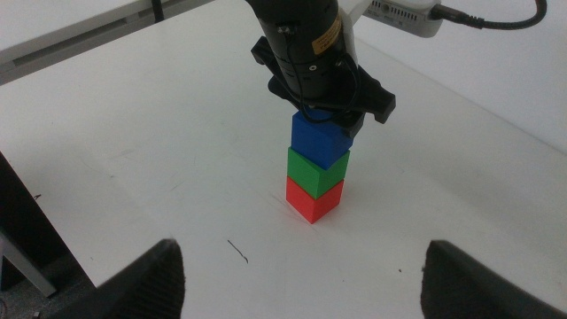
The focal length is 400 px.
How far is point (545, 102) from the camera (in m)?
0.598
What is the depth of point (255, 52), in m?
0.366
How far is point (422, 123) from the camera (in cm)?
63.7
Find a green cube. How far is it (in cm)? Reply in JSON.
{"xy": [315, 178], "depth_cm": 44.3}
